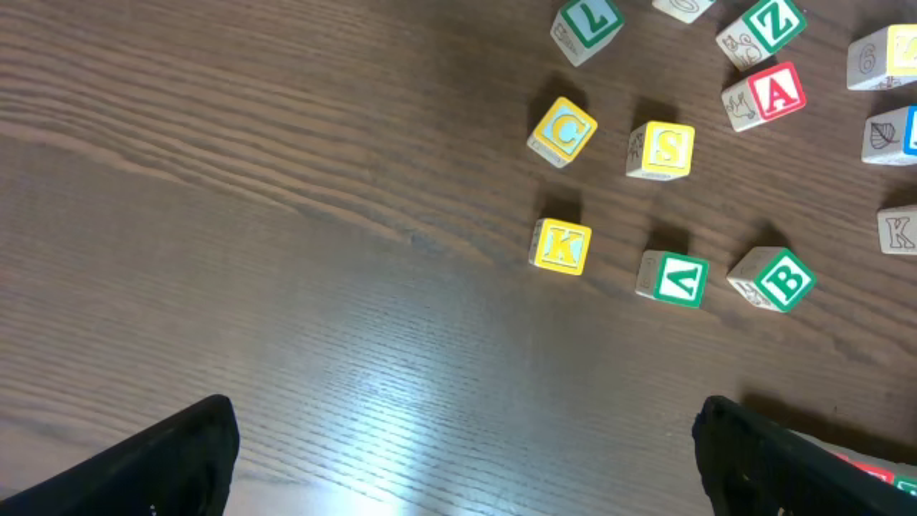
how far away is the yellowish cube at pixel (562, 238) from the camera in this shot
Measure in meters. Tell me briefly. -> Roughly 0.285 metres.
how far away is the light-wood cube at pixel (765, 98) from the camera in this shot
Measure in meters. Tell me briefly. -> Roughly 0.282 metres.
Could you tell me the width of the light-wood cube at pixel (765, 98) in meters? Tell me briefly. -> Approximately 0.029 metres.
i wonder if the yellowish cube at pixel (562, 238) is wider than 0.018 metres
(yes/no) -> Yes
